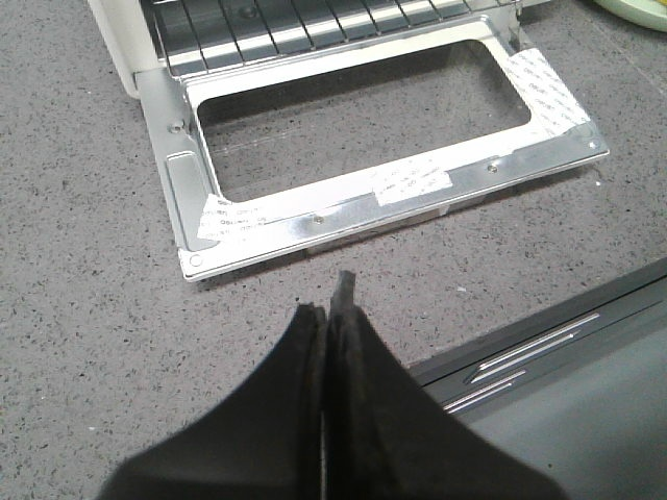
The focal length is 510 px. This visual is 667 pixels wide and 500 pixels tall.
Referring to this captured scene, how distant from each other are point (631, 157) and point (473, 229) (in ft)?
0.463

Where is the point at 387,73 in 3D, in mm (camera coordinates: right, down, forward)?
(43, -126, 419)

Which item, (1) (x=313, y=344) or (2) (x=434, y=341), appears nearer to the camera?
(1) (x=313, y=344)

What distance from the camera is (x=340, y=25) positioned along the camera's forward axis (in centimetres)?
38.3

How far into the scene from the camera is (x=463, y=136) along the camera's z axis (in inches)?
15.23

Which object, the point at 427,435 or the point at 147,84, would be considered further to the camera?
the point at 147,84

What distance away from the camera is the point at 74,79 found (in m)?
0.406

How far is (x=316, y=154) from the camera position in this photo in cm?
37.5

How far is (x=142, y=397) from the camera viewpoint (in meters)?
0.285

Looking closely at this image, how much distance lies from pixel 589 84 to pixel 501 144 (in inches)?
5.48

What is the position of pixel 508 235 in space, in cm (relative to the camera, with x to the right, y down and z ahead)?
(11.7, 0.6, 34.5)

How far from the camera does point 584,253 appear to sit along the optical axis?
1.114 ft

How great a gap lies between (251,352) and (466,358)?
13.4 cm

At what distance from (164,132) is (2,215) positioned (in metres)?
0.122

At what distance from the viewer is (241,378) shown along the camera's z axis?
29.1cm

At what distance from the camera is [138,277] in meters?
0.322

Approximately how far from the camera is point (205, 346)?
0.987 feet

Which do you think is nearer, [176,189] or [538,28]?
[176,189]

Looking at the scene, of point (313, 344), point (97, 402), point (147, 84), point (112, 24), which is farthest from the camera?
point (147, 84)

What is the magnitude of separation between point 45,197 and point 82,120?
70 mm

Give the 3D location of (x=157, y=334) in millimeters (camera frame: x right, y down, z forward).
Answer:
(-104, 64, 303)

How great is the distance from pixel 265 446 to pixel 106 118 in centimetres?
37.8

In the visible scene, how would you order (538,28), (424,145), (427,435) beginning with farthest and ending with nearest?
(538,28), (424,145), (427,435)
